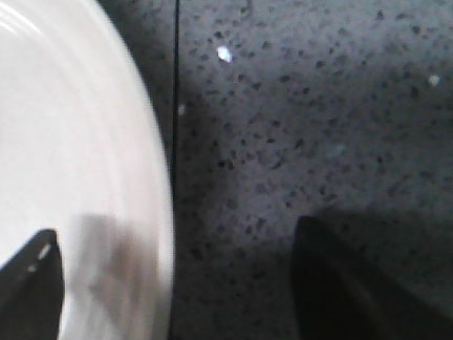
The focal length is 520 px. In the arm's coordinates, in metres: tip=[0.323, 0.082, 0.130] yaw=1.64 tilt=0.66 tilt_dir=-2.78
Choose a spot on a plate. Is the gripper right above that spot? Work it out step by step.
Plate: at (4, 75)
Where the gripper would land: (186, 262)
Offset right in the image ≈ -0.051 m
Offset up in the image ≈ 0.052 m
Image right, in the arm's axes = (cos(yaw), sin(yaw)) = (cos(1.64), sin(1.64)) = (-0.069, 0.998)
Image up, in the arm's axes = (-sin(yaw), cos(yaw)) = (-0.998, -0.069)
Move = offset right × image right + offset up × image up = -0.051 × (-0.069, 0.998) + 0.052 × (-0.998, -0.069) = (-0.048, -0.054) m
Goal = tip + move = (0.323, 0.082) + (-0.048, -0.054) = (0.275, 0.028) m
Length of the move = √((-0.048)² + (-0.054)²) = 0.072 m
Lined up (within 0.02 m)? 0.072 ≥ 0.02, so no
